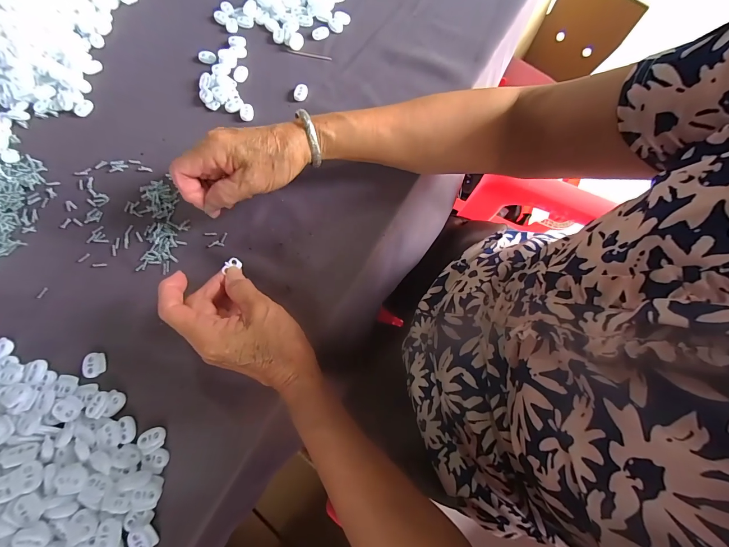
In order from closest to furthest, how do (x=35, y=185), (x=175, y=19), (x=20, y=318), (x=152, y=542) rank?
(x=152, y=542) < (x=20, y=318) < (x=35, y=185) < (x=175, y=19)

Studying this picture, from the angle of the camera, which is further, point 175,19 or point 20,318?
point 175,19

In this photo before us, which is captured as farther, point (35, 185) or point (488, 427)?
point (35, 185)

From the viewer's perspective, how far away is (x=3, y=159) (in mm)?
356

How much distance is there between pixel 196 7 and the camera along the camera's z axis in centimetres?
43.7

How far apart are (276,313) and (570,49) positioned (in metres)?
1.19

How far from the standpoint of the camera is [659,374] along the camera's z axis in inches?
6.38

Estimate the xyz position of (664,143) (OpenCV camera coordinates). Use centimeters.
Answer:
(21.0, -9.1, 22.0)

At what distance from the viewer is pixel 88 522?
0.816 ft

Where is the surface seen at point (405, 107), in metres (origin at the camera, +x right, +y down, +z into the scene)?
(0.040, -0.164, 0.309)

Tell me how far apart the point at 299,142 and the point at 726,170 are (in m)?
0.29

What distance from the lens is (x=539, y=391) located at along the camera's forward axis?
0.695 feet

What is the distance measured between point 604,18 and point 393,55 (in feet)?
2.81

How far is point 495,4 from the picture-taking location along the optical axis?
44.1cm

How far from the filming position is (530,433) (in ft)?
0.69

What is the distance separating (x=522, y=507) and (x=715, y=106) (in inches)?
12.66

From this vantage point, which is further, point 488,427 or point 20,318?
point 20,318

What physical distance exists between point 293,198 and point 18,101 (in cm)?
35.9

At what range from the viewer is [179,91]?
0.40m

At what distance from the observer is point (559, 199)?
38.3 cm

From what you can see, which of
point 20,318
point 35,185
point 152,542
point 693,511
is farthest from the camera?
point 35,185

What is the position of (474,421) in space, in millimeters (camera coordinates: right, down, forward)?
(99, 133, 282)

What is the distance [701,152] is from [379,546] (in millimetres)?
340
